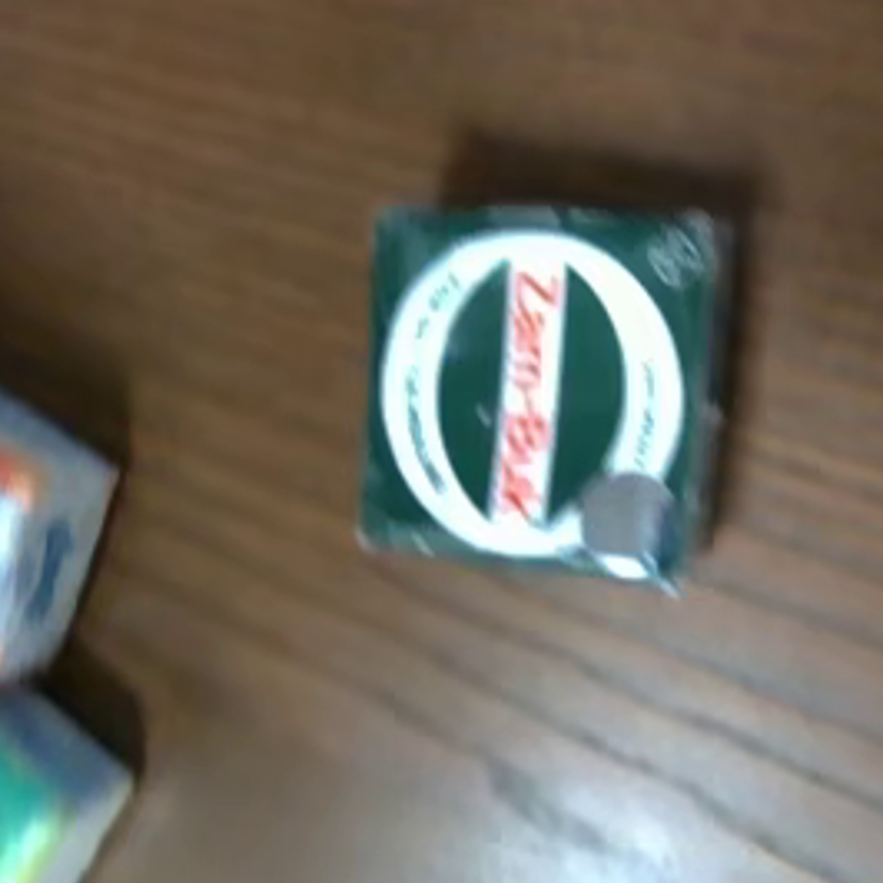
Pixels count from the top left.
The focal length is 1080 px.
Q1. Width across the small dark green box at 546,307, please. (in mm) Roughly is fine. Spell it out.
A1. sixty-three millimetres

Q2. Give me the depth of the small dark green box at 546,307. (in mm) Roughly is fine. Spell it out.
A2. one hundred eighty-six millimetres

